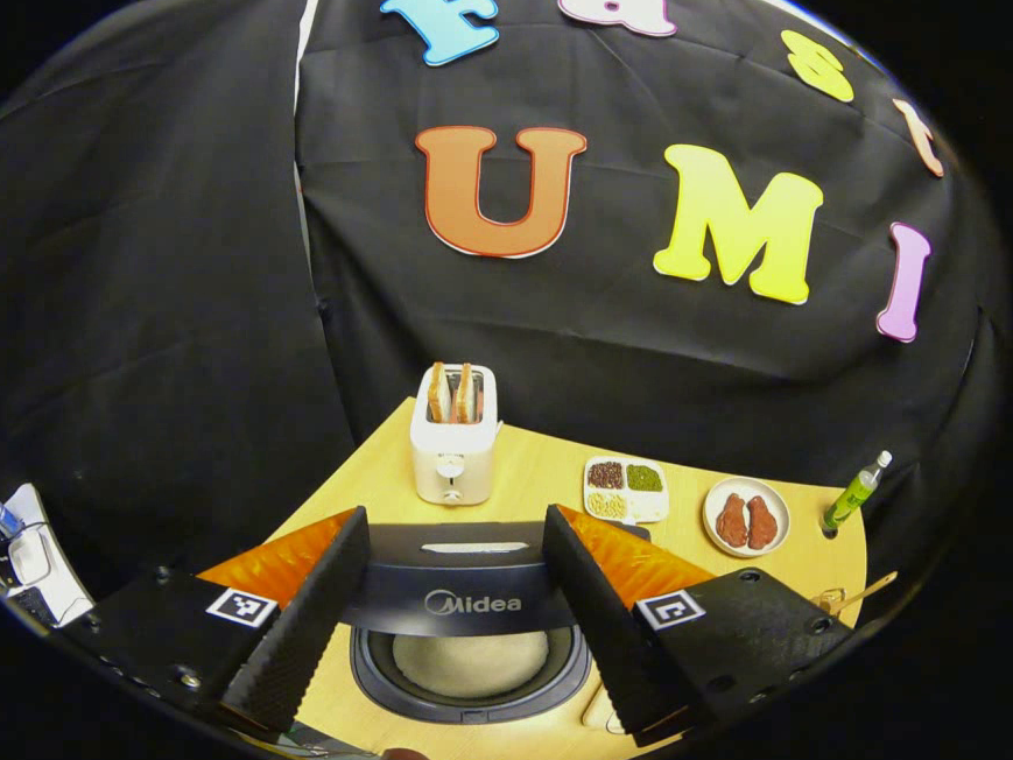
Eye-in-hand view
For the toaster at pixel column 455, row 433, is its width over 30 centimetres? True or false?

False

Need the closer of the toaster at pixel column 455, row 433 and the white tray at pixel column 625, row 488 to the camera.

Of the white tray at pixel column 625, row 488 and the toaster at pixel column 455, row 433, the one nearer the lens is the toaster.

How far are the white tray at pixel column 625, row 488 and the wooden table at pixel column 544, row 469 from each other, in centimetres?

As the crow flies, the white tray at pixel column 625, row 488 to the wooden table at pixel column 544, row 469 is 14.7 centimetres.

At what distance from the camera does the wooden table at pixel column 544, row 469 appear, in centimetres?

The wooden table at pixel column 544, row 469 lies at roughly 61.8 centimetres from the camera.

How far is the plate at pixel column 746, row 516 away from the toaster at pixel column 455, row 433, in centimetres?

Between the plate at pixel column 746, row 516 and the toaster at pixel column 455, row 433, the distance is 53.9 centimetres.

